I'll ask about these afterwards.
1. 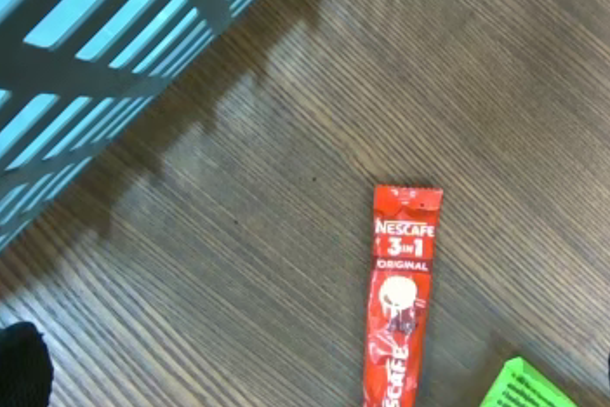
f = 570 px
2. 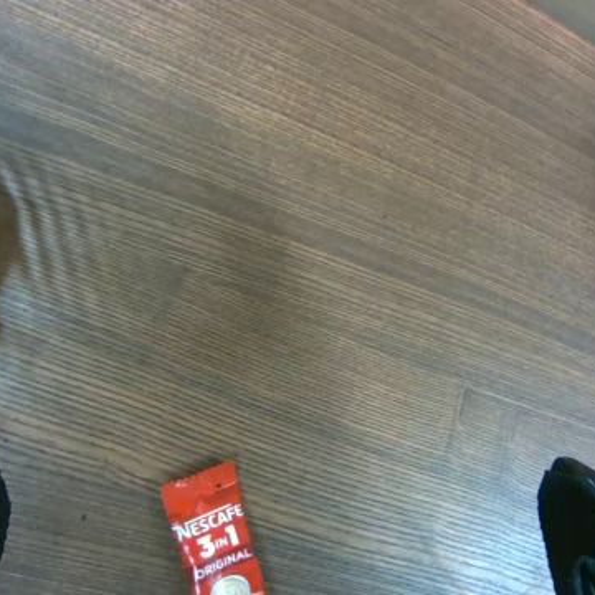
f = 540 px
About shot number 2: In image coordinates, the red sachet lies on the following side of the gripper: left.
